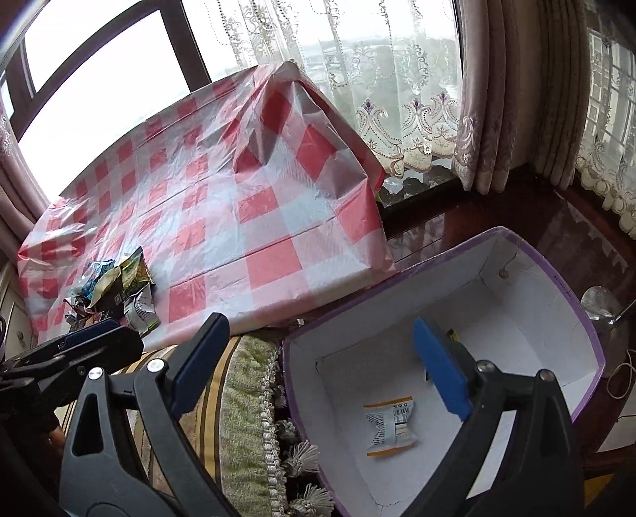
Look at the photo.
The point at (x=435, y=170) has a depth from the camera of 110.1 cm.
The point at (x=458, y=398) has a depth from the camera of 6.1 cm.
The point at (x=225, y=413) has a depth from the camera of 12.7 cm.
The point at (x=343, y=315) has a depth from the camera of 24.7 cm.
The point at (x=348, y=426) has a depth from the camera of 24.1 cm.
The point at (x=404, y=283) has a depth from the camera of 25.3 cm.
